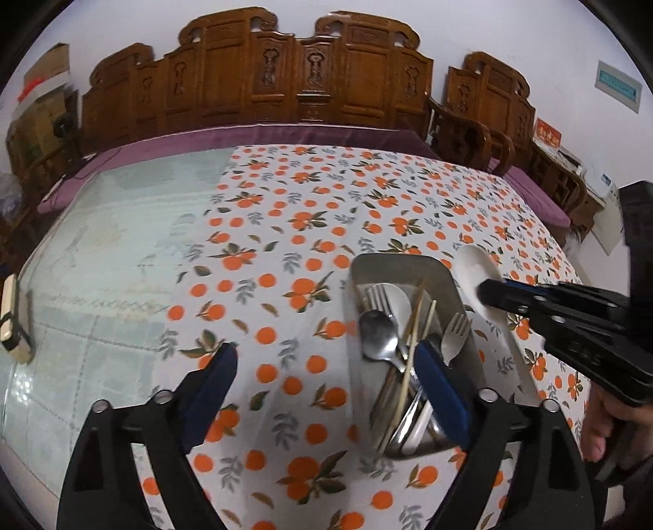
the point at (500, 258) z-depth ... 38.0 centimetres
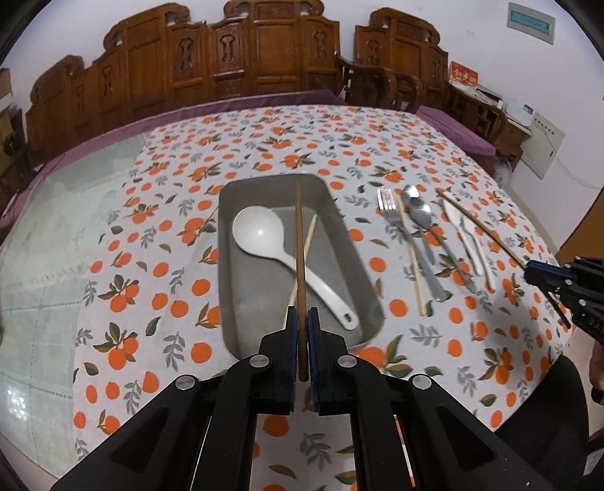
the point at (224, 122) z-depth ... 52.8 centimetres
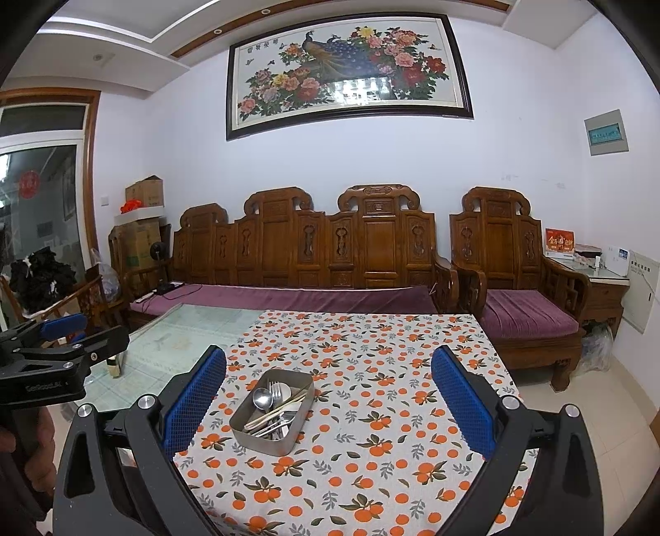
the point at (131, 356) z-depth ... 68.4 centimetres
